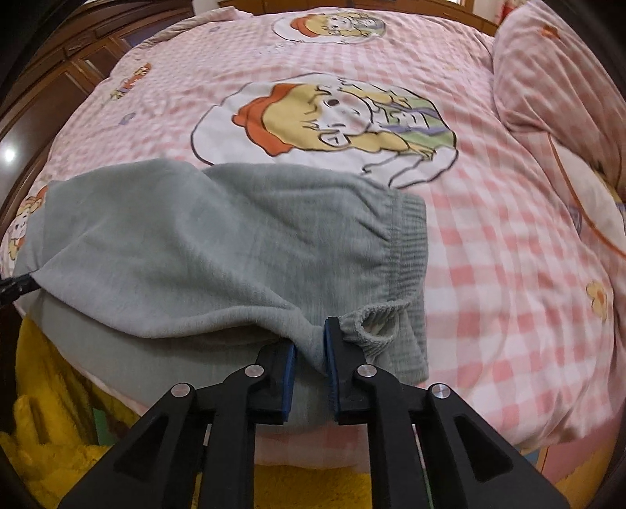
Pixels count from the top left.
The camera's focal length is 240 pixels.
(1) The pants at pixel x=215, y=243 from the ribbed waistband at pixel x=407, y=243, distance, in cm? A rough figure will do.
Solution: 11
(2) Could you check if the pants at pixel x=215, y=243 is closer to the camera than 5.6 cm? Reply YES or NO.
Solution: NO
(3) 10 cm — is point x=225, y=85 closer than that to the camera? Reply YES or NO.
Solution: NO
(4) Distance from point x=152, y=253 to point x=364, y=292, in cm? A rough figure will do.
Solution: 14
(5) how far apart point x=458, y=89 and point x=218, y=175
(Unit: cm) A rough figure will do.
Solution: 40
